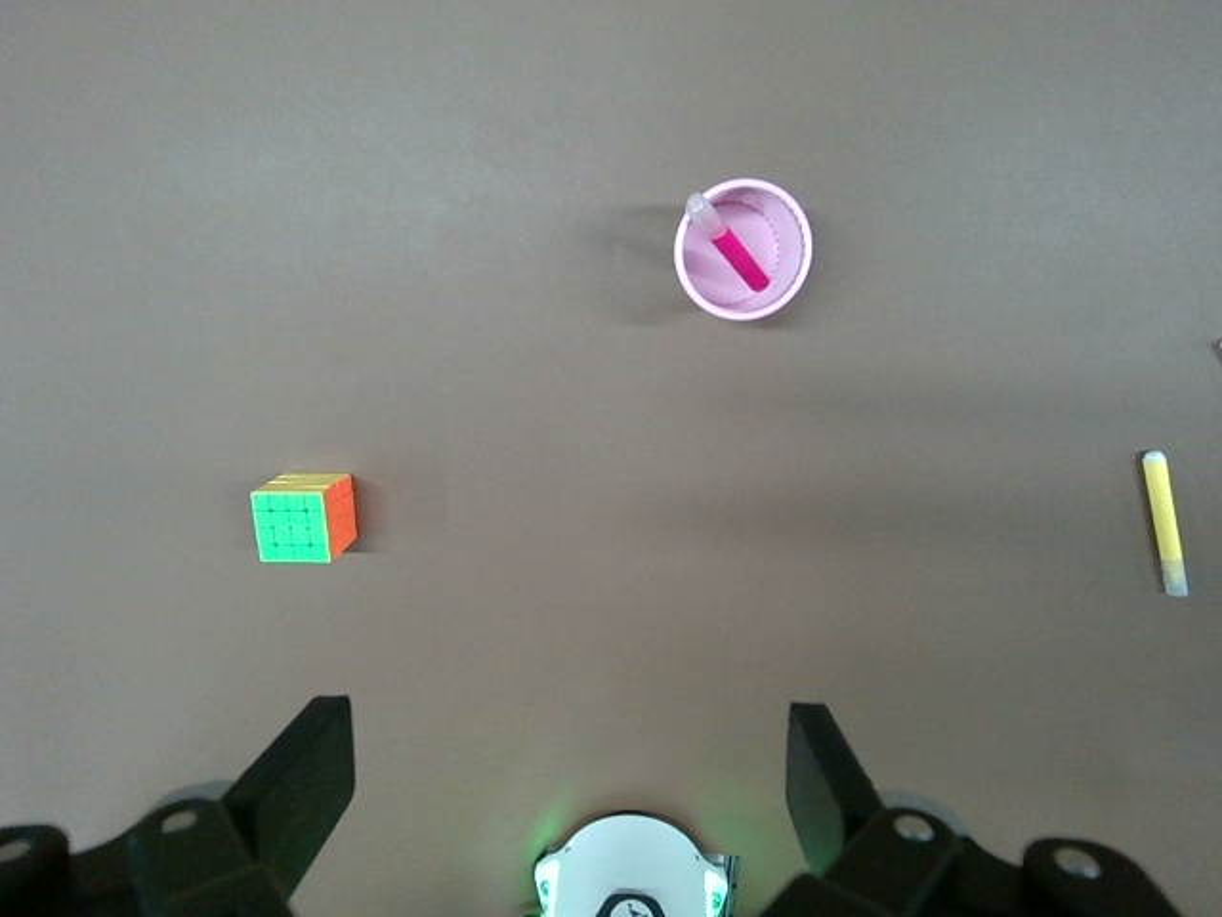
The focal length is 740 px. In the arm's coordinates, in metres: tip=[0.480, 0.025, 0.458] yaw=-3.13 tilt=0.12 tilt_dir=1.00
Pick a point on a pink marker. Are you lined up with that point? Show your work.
Pink marker: at (701, 211)
Spot straight below the gripper: (639, 438)
Gap right in the image: about 0.045 m
Gap up in the image: about 0.161 m
Image right, in the arm's axes = (cos(yaw), sin(yaw)) = (cos(-3.13), sin(-3.13)) = (-1.000, -0.012)
Image up, in the arm's axes = (-sin(yaw), cos(yaw)) = (0.012, -1.000)
Move = gap right * image right + gap up * image up = 0.045 * (-1.000, -0.012) + 0.161 * (0.012, -1.000) = (-0.043, -0.162) m
Goal = tip + move = (0.480, 0.025) + (-0.043, -0.162) = (0.437, -0.137) m
Length of the move = sqrt((-0.043)^2 + (-0.162)^2) = 0.168 m
Lined up (within 0.02 m)? 0.168 >= 0.02, so no
